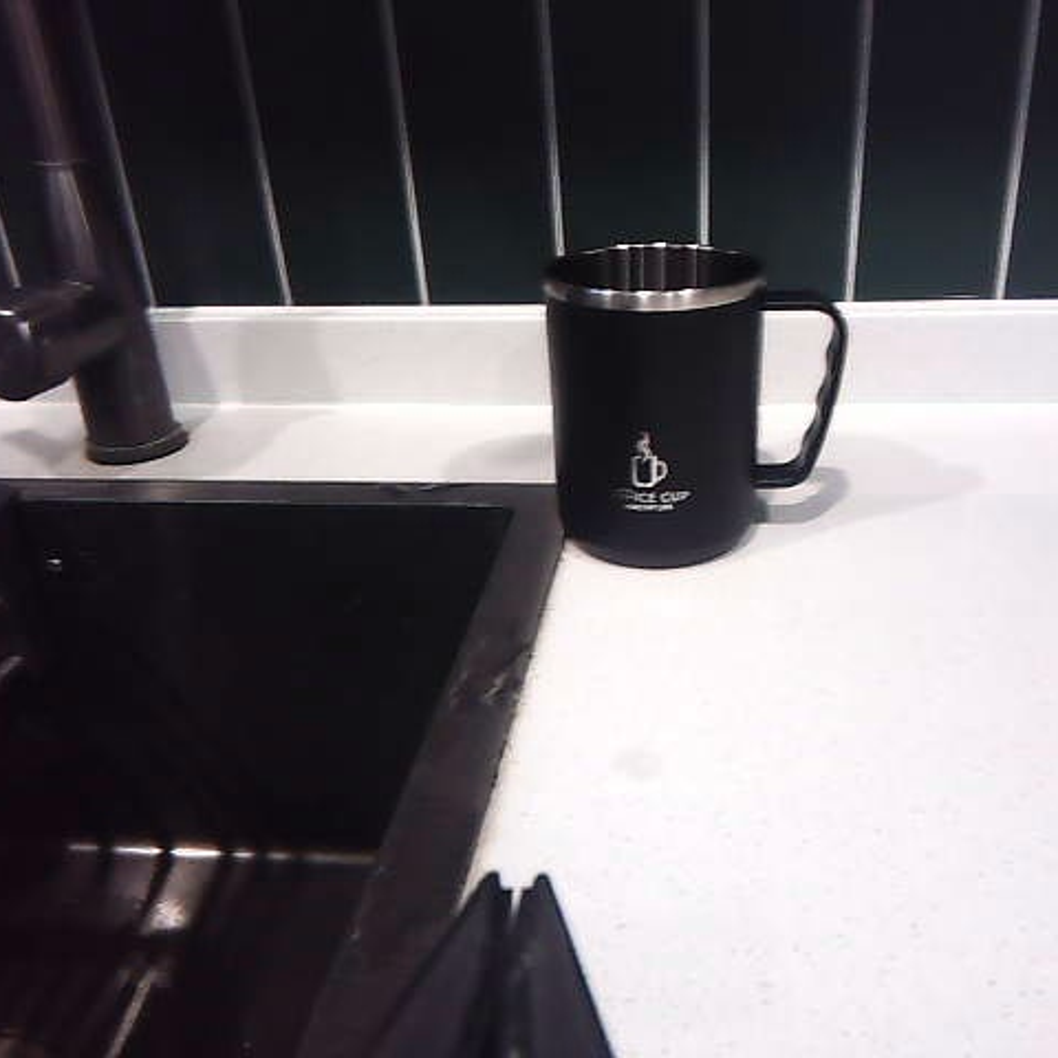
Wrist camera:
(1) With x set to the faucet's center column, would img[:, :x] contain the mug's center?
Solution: no
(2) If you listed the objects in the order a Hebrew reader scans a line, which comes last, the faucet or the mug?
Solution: the faucet
